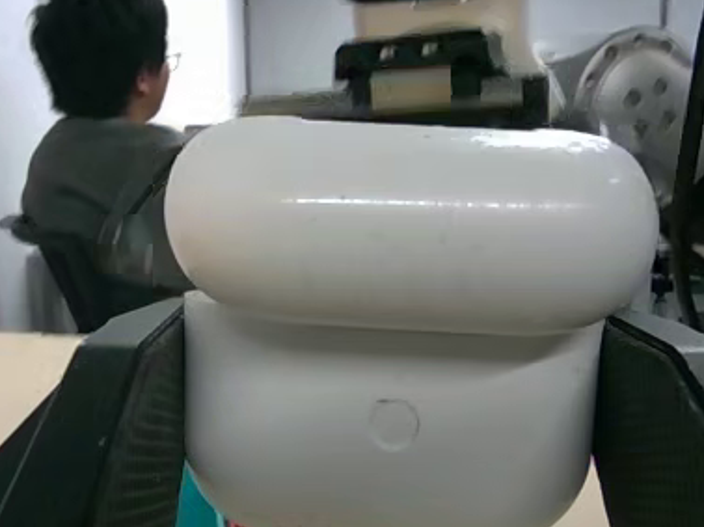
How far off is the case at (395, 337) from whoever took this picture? 8.7 centimeters or so.
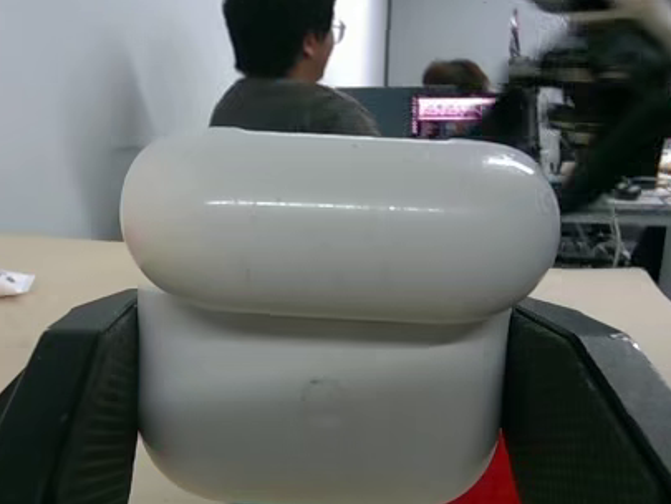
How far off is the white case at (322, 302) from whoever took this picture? 7.9 centimeters or so.
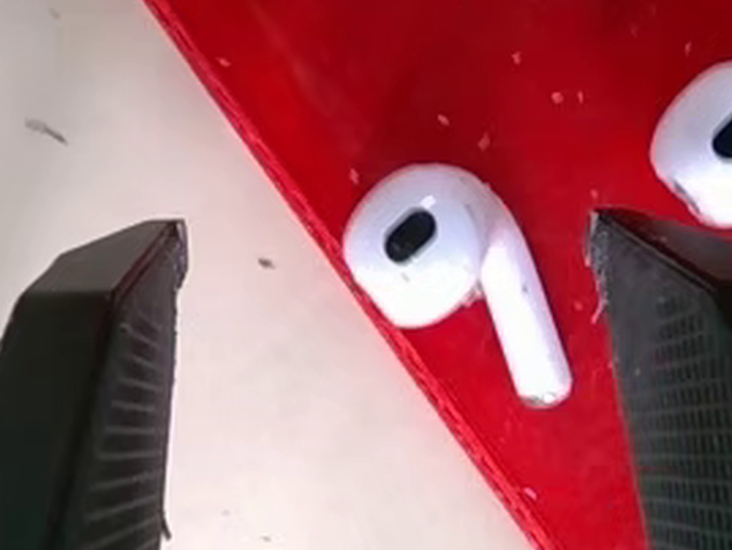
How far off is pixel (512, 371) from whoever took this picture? 12.1 centimeters or so.
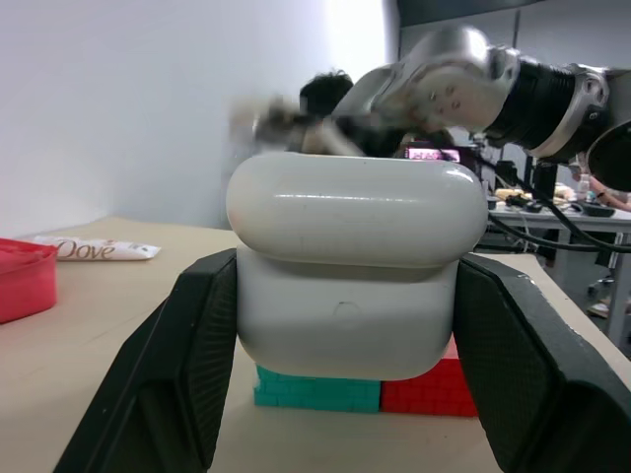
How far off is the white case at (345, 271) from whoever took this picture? 8.4 centimeters or so.
